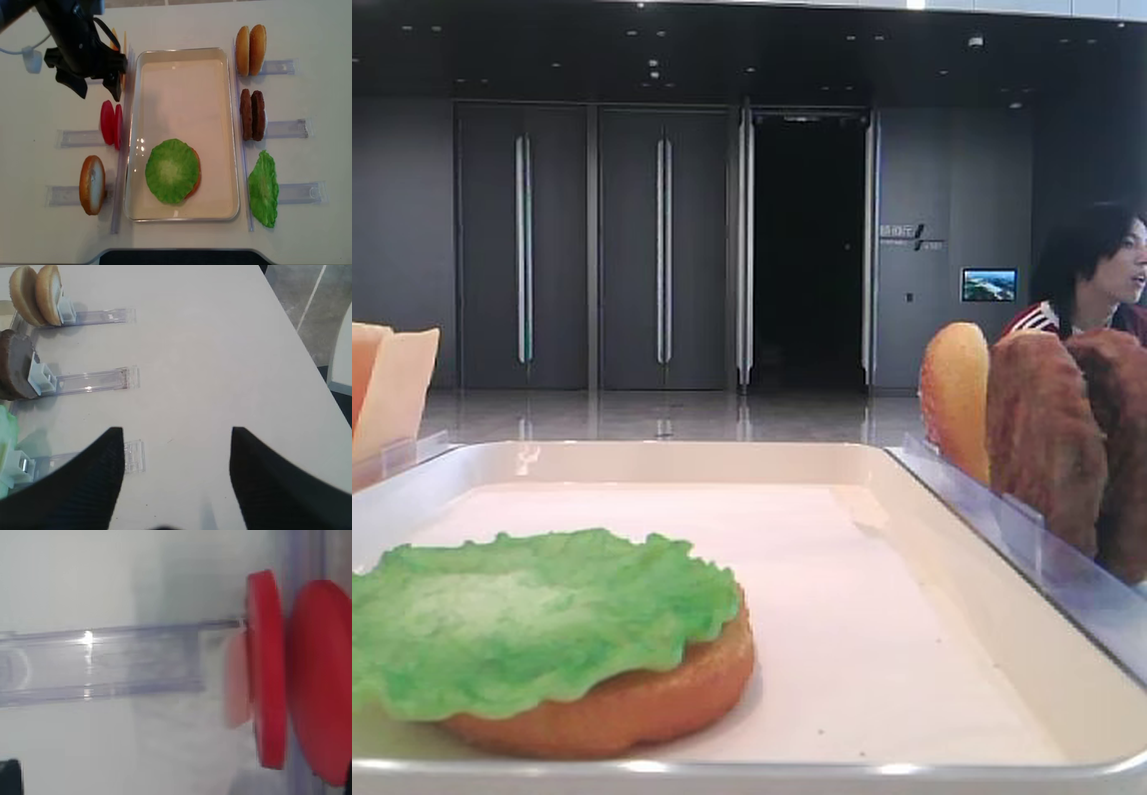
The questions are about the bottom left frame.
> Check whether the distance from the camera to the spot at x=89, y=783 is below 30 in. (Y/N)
Y
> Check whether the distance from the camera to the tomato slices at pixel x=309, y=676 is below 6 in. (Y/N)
N
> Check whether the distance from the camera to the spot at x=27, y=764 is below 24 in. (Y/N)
Y
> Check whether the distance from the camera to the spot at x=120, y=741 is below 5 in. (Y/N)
N
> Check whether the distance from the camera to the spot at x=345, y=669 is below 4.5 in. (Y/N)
N
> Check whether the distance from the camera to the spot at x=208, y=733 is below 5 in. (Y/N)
N
